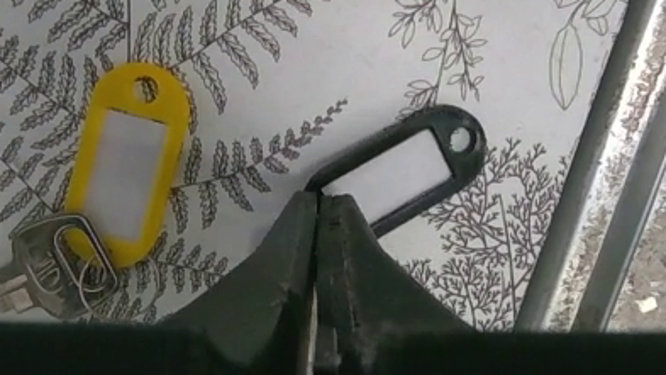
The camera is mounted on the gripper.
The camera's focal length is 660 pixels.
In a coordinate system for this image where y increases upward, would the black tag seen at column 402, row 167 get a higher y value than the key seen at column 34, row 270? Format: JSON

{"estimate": "yes"}

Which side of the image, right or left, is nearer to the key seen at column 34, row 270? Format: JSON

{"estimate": "left"}

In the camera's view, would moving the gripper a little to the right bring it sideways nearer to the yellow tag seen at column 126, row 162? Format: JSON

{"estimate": "no"}

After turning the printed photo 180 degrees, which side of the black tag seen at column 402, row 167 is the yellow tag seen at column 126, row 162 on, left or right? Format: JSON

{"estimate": "right"}

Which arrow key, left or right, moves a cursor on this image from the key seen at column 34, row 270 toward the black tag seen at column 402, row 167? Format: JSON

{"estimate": "right"}

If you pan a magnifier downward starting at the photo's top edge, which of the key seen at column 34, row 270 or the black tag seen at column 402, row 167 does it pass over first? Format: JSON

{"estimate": "the black tag"}

